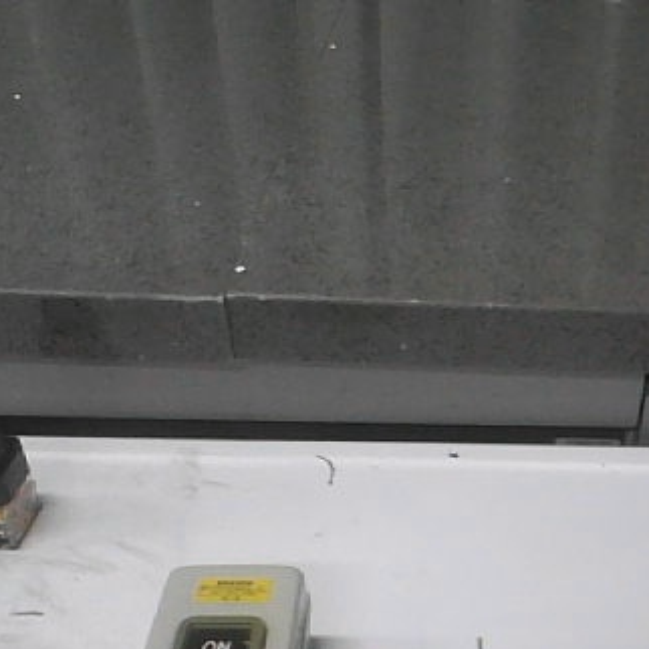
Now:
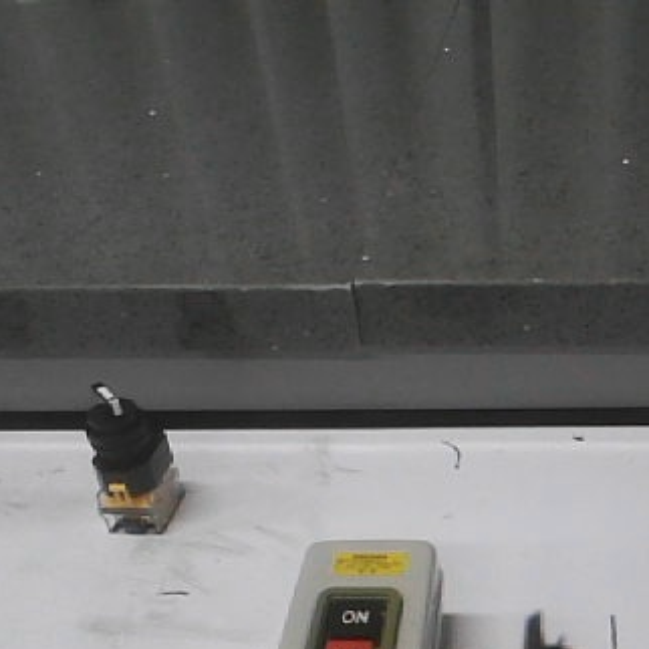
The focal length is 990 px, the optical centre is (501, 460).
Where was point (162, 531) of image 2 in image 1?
[16, 546]
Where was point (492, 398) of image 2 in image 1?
[369, 412]
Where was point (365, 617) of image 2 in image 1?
[227, 648]
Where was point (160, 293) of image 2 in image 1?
[18, 298]
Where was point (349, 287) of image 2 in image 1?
[221, 299]
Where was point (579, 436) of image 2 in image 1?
[454, 453]
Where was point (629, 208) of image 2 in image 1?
[509, 228]
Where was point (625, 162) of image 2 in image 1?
[507, 180]
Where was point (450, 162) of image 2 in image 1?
[331, 169]
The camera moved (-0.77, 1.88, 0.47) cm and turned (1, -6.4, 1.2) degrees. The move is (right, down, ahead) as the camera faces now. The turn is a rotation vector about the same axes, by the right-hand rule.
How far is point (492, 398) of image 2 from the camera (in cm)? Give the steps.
Match in image 1: (369, 412)
Lens distortion: small
Corrected for the turn = (369, 412) rotated by (-1, 6.4, -1.2) degrees = (480, 431)
Parallax in y = 431 - 398 = 33 px
Pixels from centre = 431 - 460 = -29 px
Depth = (focal length * move down - pixels from centre * move ahead) / parallax = (990 * 1.88 - (-29) * 0.47) / 33 = (1861.2 - (-13.63)) / 33 = 1874.83 / 33 = 56.8 cm
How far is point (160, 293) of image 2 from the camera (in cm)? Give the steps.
Match in image 1: (18, 298)
Lens distortion: small
Corrected for the turn = (18, 298) rotated by (-1, 6.4, -1.2) degrees = (146, 331)
Parallax in y = 331 - 293 = 38 px
Pixels from centre = 331 - 460 = -129 px
Depth = (focal length * move down - pixels from centre * move ahead) / parallax = (990 * 1.88 - (-129) * 0.47) / 38 = (1861.2 - (-60.63)) / 38 = 1921.83 / 38 = 50.6 cm
